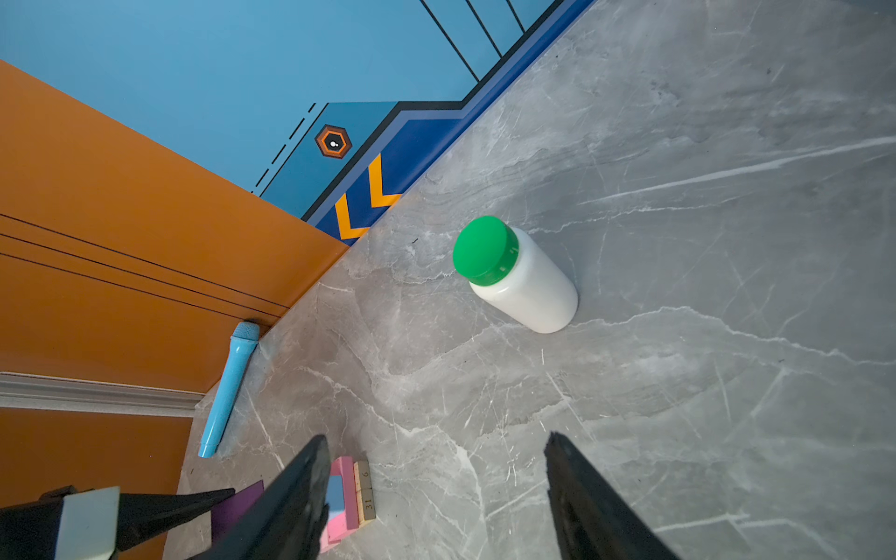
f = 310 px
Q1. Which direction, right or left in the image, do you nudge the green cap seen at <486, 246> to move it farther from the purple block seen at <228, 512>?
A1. Right.

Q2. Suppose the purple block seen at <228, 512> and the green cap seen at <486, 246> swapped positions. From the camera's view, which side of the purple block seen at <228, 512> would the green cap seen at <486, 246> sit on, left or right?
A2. Left.

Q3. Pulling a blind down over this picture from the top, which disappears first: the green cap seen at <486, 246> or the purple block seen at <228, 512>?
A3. The green cap.

